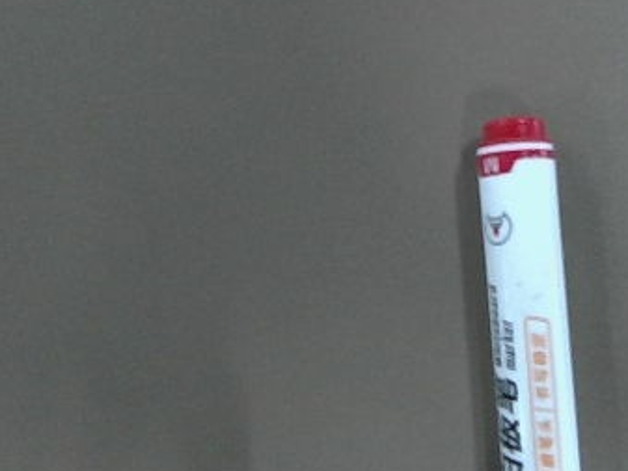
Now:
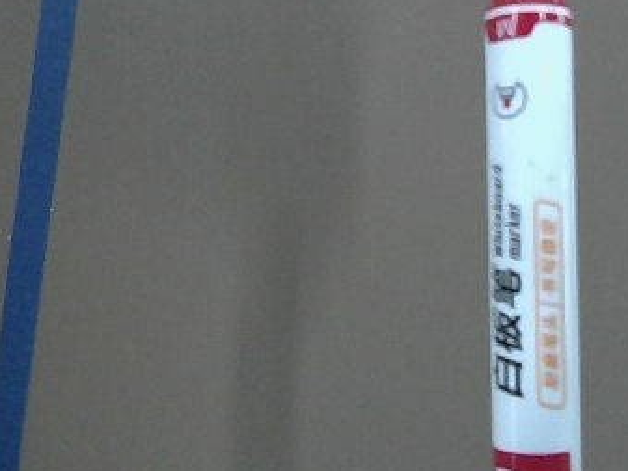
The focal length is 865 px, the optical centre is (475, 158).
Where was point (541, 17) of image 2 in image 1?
moved
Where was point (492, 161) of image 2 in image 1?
moved
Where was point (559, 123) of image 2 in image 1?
moved
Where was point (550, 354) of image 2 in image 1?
moved
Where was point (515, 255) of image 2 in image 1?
moved
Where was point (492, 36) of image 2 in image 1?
moved
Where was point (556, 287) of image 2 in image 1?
moved
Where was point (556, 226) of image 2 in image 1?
moved
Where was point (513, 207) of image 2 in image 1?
moved
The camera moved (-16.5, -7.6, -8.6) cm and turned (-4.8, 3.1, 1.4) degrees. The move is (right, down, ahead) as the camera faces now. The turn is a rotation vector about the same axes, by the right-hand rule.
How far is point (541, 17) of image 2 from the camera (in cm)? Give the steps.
Same point in image 1: it moved, so can't triangulate
Estimated depth ~ 13.4 cm
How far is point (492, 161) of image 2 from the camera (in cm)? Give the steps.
Same point in image 1: it moved, so can't triangulate
Estimated depth ~ 13.6 cm
